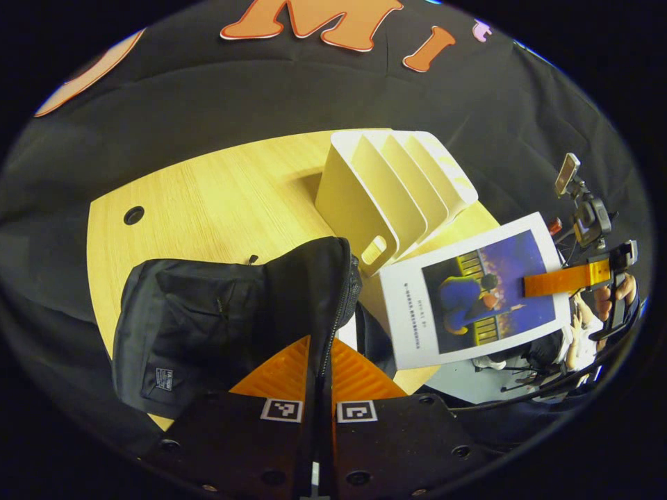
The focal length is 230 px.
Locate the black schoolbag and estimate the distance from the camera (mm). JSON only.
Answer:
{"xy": [201, 326], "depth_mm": 259}

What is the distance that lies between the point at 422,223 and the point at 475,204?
0.560 m

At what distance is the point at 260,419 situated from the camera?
49 mm

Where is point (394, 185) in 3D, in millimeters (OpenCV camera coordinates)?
(110, -130, 374)

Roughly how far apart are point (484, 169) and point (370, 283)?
1045mm

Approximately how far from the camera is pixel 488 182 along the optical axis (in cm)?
95.0

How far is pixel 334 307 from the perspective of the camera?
0.130m

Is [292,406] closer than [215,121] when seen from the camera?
Yes

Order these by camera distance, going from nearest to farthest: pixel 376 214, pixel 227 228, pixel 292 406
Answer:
pixel 292 406
pixel 376 214
pixel 227 228

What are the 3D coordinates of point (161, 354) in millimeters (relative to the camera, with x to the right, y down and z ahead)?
(-233, 163, 204)

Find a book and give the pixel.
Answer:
(472,294)

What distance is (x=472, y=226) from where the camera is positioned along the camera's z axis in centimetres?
63.9

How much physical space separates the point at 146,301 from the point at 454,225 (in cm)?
76.4

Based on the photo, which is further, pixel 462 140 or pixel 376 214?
pixel 462 140

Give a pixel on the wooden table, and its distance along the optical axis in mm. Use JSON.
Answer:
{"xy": [221, 201], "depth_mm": 428}

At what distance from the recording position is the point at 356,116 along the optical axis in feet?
2.124

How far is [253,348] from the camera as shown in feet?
0.853

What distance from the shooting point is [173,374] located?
0.627 feet

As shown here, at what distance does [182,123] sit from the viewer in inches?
13.32

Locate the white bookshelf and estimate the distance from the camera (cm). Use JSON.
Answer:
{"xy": [392, 184], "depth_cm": 37.6}

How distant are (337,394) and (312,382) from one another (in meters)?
0.014
